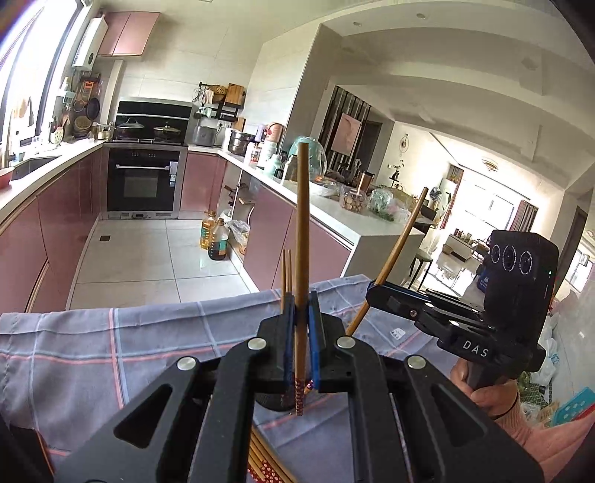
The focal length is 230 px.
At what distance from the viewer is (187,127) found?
7.092ft

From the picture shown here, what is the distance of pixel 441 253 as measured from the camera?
408.6 centimetres

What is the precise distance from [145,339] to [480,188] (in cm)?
694.9

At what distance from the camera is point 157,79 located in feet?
5.561

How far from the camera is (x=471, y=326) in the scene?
4.73 inches

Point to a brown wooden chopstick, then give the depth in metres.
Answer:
[301,230], 0.114 metres

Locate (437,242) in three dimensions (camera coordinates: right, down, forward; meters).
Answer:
(3.209, 0.038, 4.648)

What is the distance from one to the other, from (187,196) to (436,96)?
3328 mm

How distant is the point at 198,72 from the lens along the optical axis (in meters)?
1.920

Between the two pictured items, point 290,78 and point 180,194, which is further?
point 180,194

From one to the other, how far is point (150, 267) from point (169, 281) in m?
0.217

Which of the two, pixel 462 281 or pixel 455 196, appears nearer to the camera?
pixel 462 281

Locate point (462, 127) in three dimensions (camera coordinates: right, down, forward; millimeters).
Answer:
(2848, -1970, 2875)

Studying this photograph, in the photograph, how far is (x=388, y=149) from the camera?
4.192 m

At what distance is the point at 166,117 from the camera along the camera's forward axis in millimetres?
1880

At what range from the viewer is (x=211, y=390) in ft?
0.207

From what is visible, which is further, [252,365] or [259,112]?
[259,112]

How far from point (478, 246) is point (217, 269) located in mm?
5108
